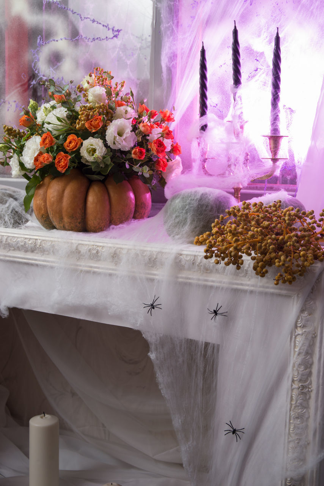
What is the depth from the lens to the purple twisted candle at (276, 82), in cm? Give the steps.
Edges: (277, 28), (275, 135)
Real size across the line of sight: about 25.5 cm
Apparent size = sqrt((277 - 275)^2 + (135 - 28)^2) = 107 px
Focal length: about 420 px
Depth = focal length * real size / apparent size = 420 * 25.5 / 107 = 100.1 cm
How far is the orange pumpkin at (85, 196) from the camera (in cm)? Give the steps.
Edges: (33, 196), (151, 207)
Real size across the line of sight: about 30.2 cm
Apparent size = sqrt((151 - 33)^2 + (207 - 196)^2) = 119 px
Depth = focal length * real size / apparent size = 420 * 30.2 / 119 = 106.6 cm
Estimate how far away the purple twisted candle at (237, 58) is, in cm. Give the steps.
Edges: (234, 20), (237, 86)
Real size across the line of sight: about 16.7 cm
Apparent size = sqrt((237 - 234)^2 + (86 - 20)^2) = 66 px
Depth = focal length * real size / apparent size = 420 * 16.7 / 66 = 106.3 cm
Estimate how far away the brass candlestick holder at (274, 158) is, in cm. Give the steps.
Edges: (278, 135), (267, 179)
Real size across the line of sight: about 11.6 cm
Apparent size = sqrt((278 - 267)^2 + (179 - 135)^2) = 45 px
Depth = focal length * real size / apparent size = 420 * 11.6 / 45 = 108.3 cm
